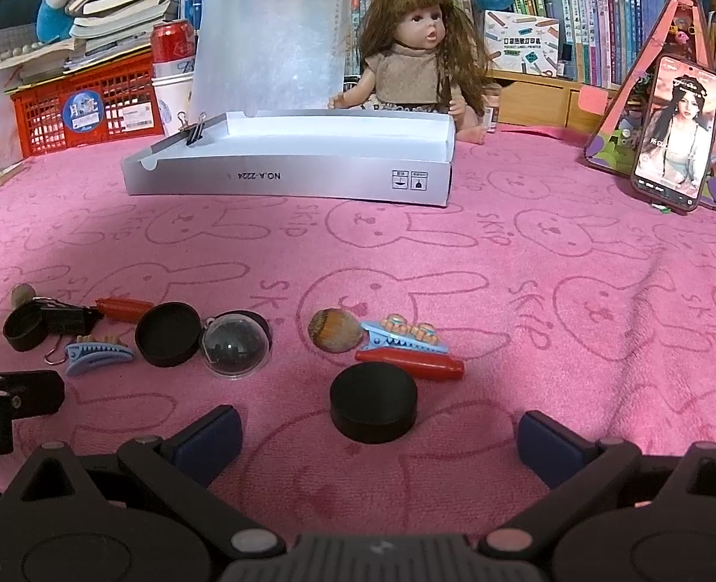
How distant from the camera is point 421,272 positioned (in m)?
0.251

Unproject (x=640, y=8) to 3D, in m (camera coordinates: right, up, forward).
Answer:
(0.453, 0.477, 0.495)

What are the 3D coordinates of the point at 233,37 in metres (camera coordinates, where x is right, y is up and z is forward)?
(-0.189, 0.376, 0.552)

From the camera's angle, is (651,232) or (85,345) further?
(651,232)

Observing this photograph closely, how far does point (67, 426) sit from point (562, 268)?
284 mm

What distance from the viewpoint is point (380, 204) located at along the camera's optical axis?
0.333 m

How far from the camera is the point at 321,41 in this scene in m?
0.554

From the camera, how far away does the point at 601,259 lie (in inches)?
10.53

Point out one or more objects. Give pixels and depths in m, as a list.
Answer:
- doll [418,61]: 0.518 m
- white box [295,178]: 0.336 m
- black puck [374,409]: 0.152 m
- nut [336,330]: 0.186 m
- stand [615,147]: 0.431 m
- red capsule [412,365]: 0.174 m

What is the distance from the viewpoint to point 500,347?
0.193 metres

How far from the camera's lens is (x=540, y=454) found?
0.113 metres

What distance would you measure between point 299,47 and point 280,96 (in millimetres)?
81

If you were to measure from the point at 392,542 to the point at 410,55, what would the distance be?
1.907 ft

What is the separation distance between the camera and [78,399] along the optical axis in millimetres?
166

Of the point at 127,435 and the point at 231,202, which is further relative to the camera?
the point at 231,202

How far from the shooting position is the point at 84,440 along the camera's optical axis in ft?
0.484

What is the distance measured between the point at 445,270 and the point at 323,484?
0.153 metres

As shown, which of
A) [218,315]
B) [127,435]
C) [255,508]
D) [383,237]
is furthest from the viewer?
[383,237]
